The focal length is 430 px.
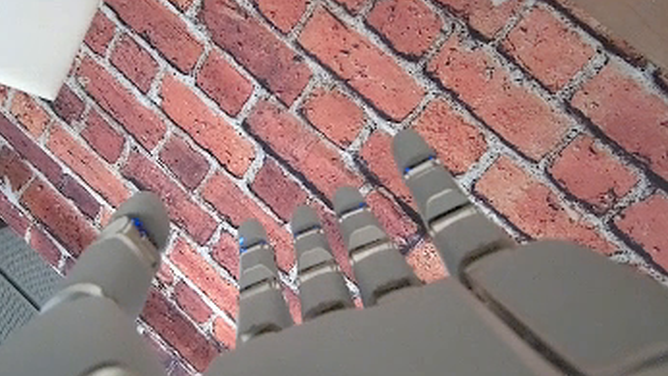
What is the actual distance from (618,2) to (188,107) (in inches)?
20.51

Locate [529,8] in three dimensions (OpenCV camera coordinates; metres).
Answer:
(0.217, -0.187, 0.546)

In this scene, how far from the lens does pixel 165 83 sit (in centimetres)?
64.1

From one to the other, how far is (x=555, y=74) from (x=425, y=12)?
163 millimetres

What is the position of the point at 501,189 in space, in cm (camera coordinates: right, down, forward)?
(20.7, 0.4, 59.9)

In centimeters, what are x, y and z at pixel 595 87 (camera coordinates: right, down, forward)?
(29.1, -10.4, 55.7)

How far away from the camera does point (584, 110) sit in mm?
564

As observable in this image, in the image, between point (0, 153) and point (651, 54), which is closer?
point (651, 54)

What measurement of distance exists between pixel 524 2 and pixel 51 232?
2.721 ft

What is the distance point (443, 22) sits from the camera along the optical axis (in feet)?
1.843

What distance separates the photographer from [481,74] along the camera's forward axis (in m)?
0.569

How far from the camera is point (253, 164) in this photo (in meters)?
0.646

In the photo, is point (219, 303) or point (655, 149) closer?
point (655, 149)

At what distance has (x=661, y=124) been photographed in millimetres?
556

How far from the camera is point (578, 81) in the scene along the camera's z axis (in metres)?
0.557

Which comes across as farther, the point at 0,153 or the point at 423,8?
the point at 0,153

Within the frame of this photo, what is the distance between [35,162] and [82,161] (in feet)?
0.390

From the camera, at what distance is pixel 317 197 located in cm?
63.9

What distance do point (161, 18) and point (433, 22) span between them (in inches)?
15.13

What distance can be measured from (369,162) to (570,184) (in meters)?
0.241

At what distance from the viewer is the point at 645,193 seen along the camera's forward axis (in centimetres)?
57.4
